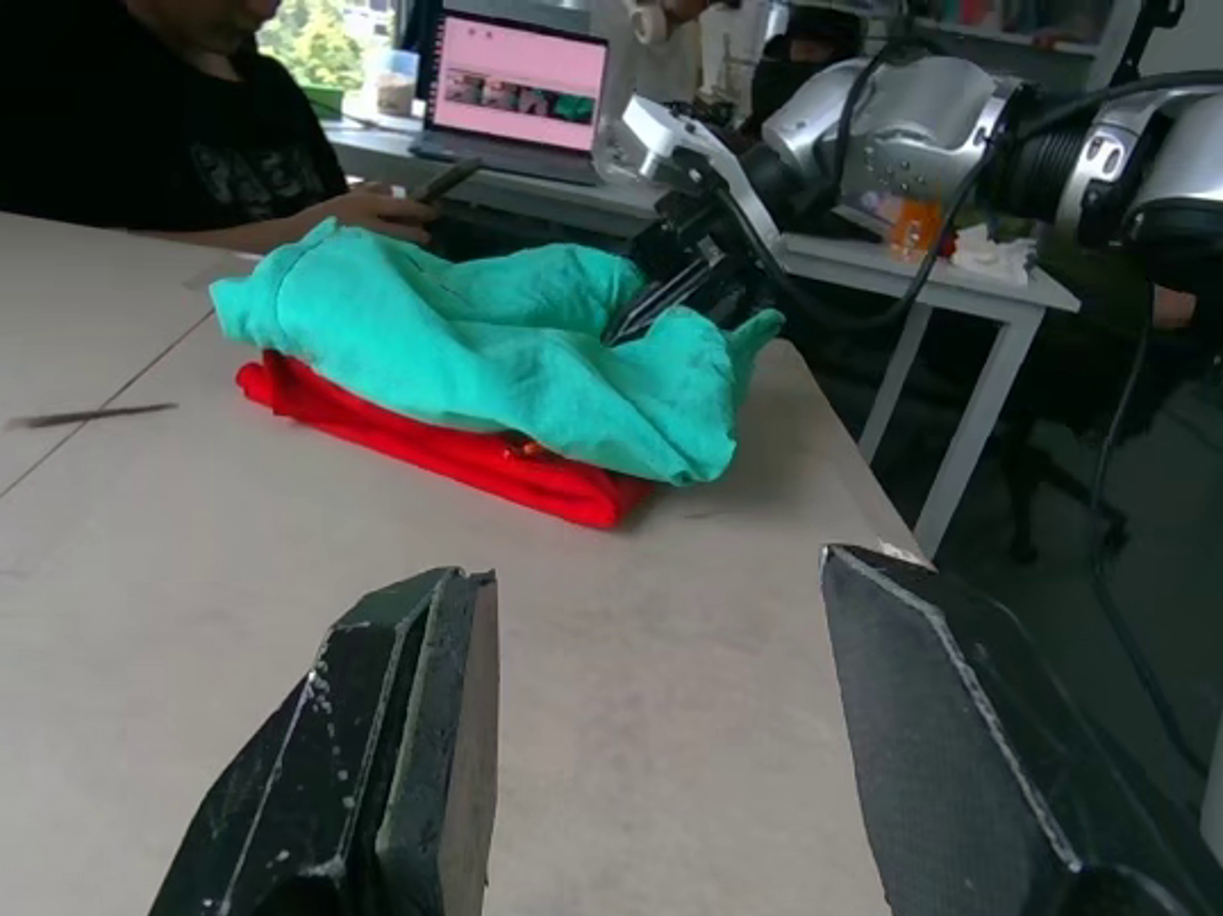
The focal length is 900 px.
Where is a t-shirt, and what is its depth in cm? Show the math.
Pixel: (439, 442)
Edge pixels: (238, 369), (631, 511)
Apparent span = √((631 - 238)² + (511 - 369)²) = 418 px
Real span ≈ 19.2 cm
Distance from the camera = focal length · real span / apparent span = 900 · 19.2 / 418 = 41.3 cm
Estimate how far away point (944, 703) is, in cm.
7.0
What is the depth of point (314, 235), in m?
0.423
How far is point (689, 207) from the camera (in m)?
0.436
